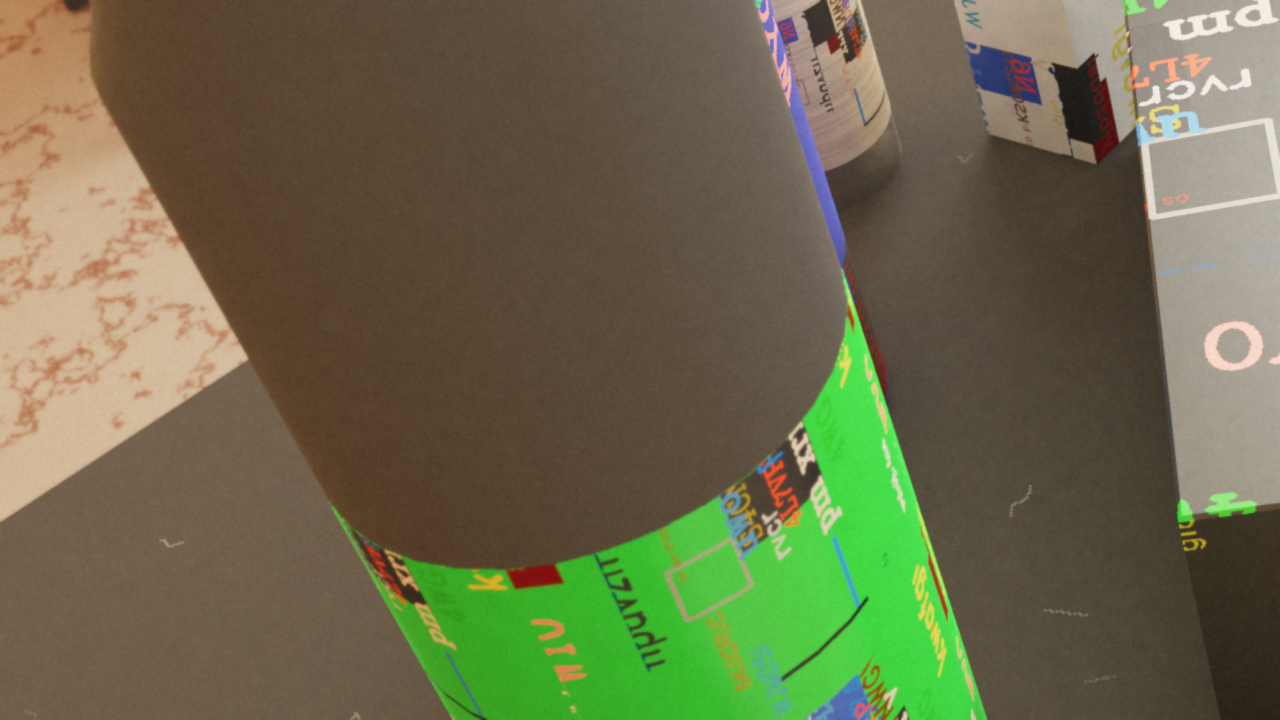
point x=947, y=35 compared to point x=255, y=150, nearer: point x=255, y=150
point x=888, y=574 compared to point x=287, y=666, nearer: point x=888, y=574
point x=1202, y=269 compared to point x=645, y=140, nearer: point x=645, y=140
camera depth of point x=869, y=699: 343 millimetres
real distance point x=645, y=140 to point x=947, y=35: 400 millimetres
